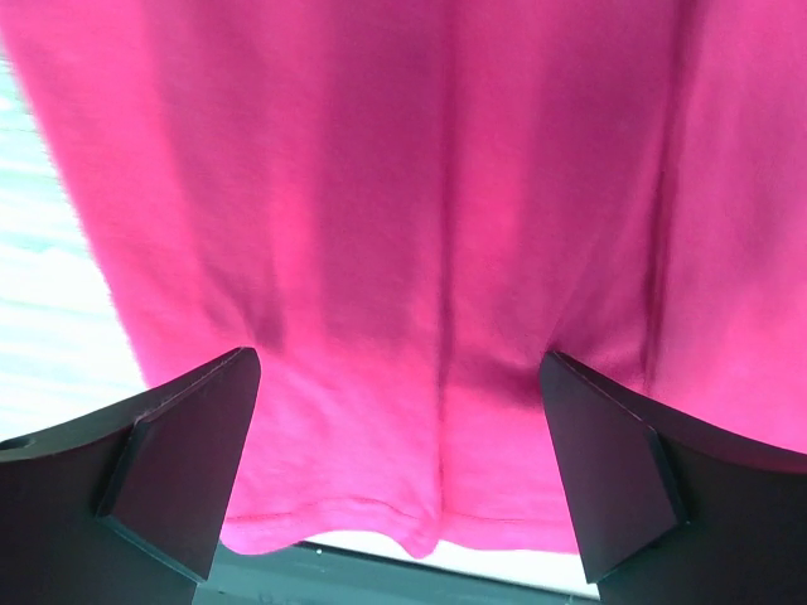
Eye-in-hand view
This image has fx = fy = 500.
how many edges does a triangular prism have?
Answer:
A triangular prism has nine edges.
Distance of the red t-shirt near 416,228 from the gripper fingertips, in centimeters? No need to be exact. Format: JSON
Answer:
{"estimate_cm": 4}
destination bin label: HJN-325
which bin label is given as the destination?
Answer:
HJN-325
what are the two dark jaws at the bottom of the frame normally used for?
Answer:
gripping and picking things up
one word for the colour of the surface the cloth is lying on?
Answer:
white
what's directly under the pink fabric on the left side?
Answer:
a white surface
